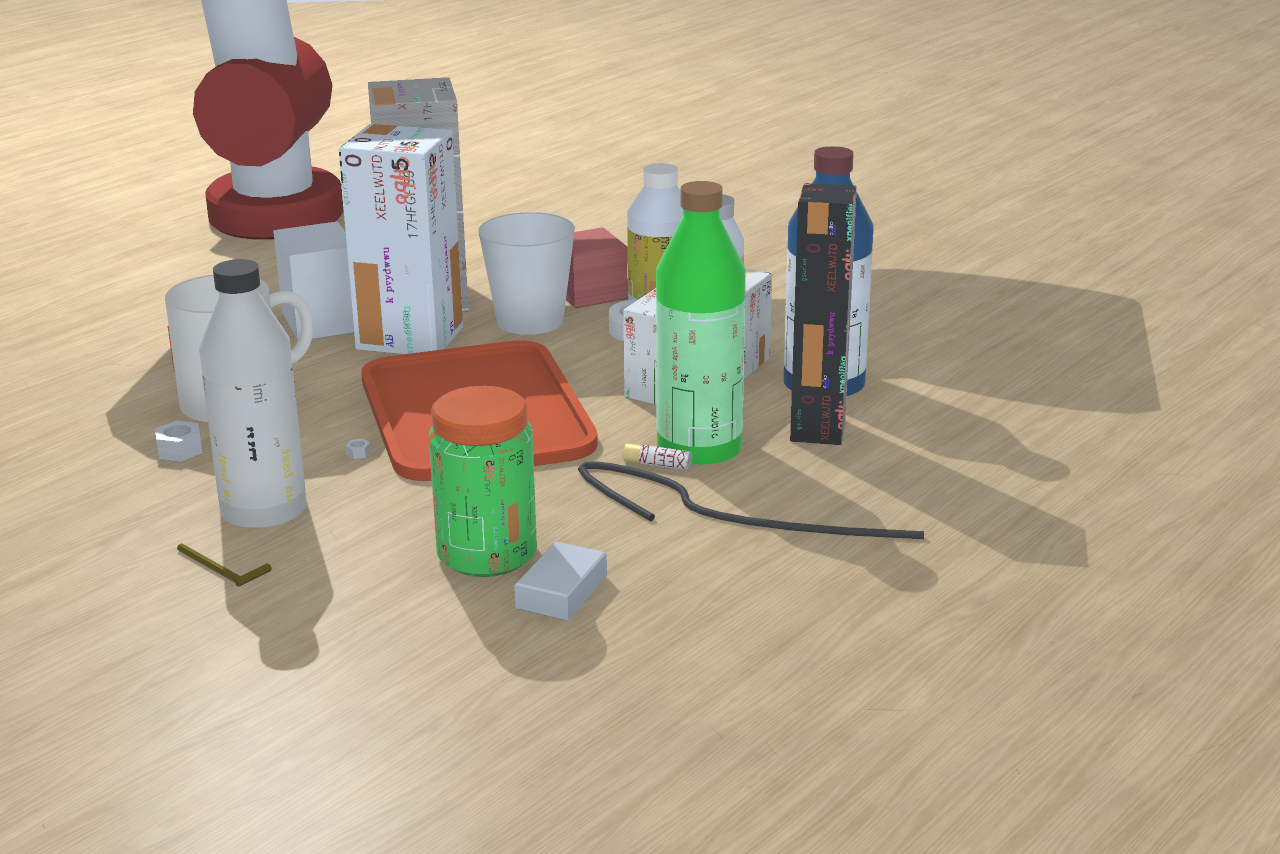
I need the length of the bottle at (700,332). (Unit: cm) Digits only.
21
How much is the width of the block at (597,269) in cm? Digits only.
5
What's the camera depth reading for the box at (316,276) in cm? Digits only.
153
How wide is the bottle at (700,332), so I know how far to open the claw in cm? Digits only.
6
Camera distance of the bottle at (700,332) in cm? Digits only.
129
